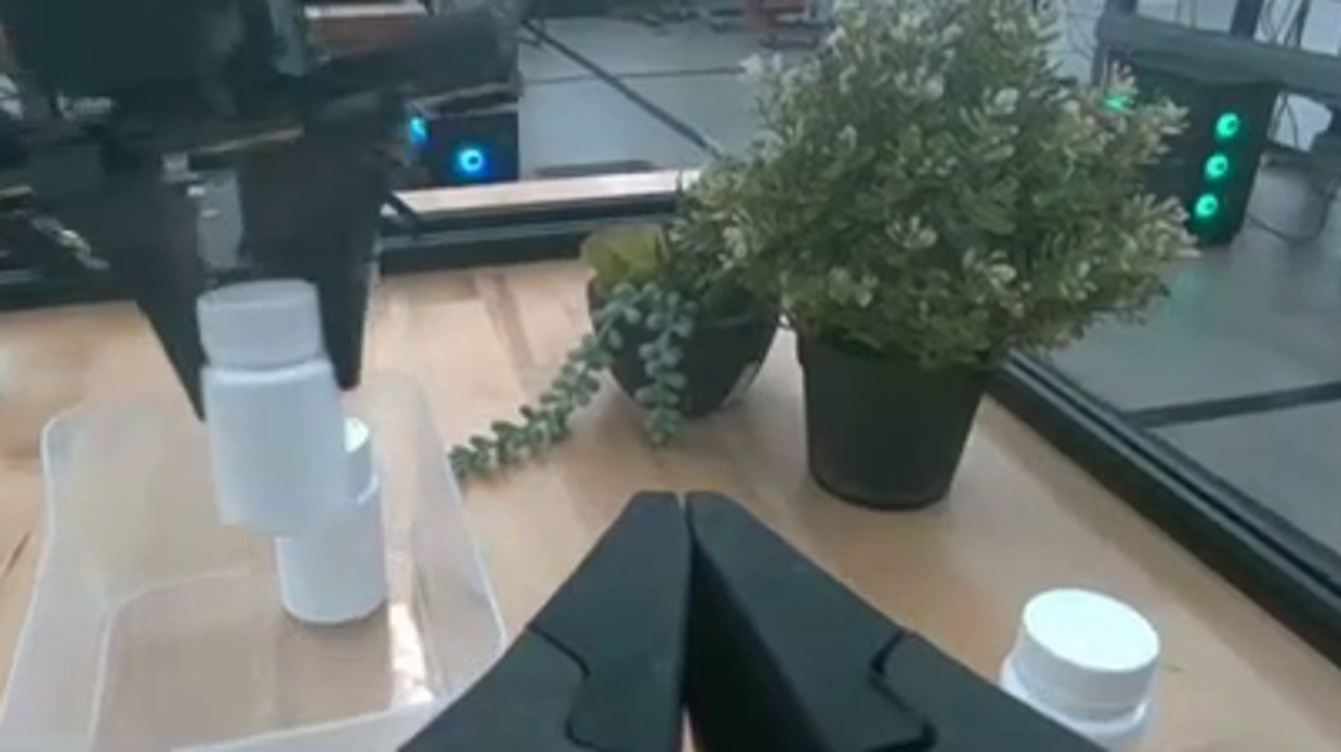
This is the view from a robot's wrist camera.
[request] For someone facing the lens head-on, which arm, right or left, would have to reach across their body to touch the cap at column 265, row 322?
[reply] left
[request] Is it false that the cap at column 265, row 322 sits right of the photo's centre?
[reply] yes
